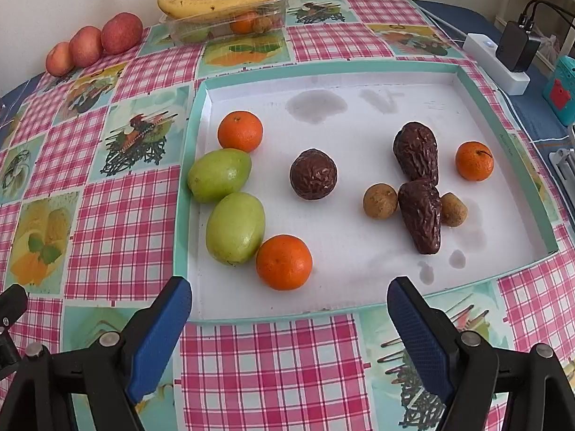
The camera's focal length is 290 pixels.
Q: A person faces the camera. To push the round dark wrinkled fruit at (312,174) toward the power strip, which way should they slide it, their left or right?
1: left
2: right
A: 1
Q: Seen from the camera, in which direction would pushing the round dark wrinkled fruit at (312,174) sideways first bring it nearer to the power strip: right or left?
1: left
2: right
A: 2
